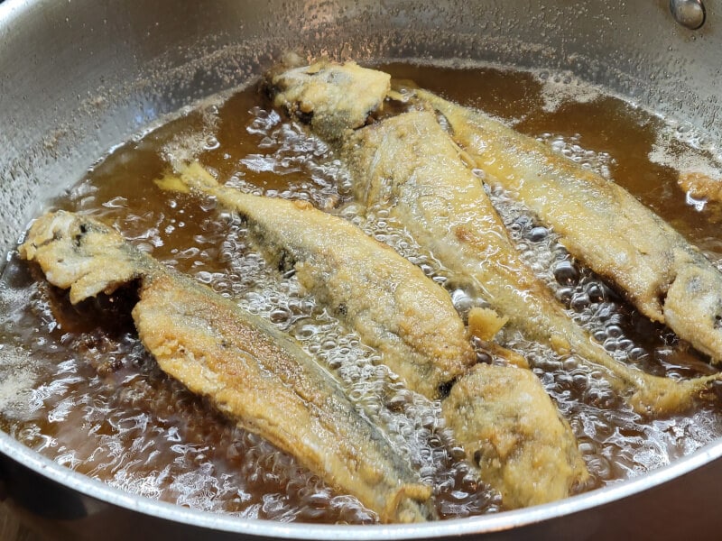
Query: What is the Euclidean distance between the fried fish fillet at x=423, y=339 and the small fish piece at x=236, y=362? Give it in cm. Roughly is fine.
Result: 6
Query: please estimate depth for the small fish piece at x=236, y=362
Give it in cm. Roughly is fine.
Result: 36
